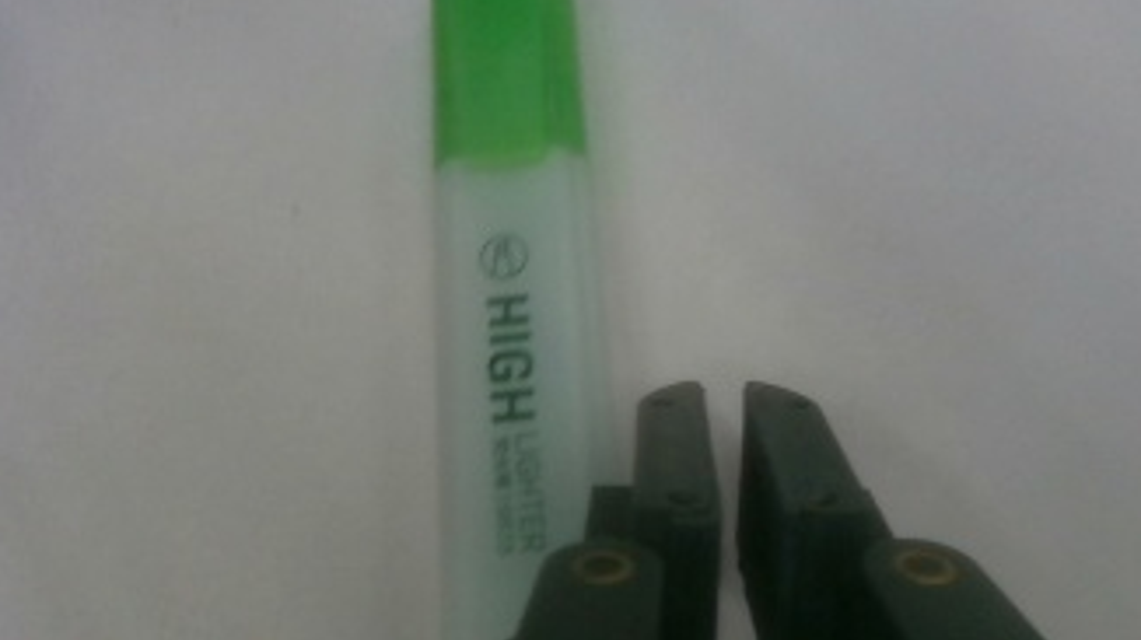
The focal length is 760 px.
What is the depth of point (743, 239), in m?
0.125
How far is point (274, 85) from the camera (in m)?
0.133
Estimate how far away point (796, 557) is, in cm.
7.5
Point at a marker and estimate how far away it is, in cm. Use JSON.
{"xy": [523, 389], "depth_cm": 9.3}
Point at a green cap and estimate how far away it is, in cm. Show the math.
Position in the image: (502, 12)
Edge pixels: (435, 68), (575, 68)
Apparent size = 575 - 435 = 140 px
Physical size ~ 2.3 cm
Depth = focal length * physical size / apparent size = 760 * 2.3 / 140 = 12.5 cm
